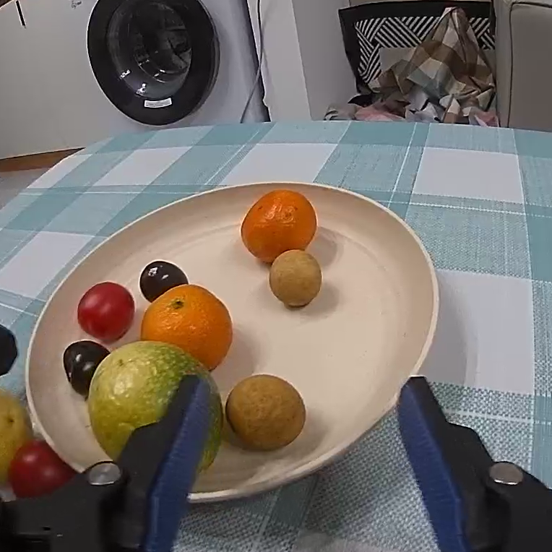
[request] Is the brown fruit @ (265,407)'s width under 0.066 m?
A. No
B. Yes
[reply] B
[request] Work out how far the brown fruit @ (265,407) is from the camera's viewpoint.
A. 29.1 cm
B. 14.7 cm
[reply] B
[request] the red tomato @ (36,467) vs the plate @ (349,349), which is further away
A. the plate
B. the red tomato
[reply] A
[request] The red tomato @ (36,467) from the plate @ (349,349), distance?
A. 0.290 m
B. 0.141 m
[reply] B
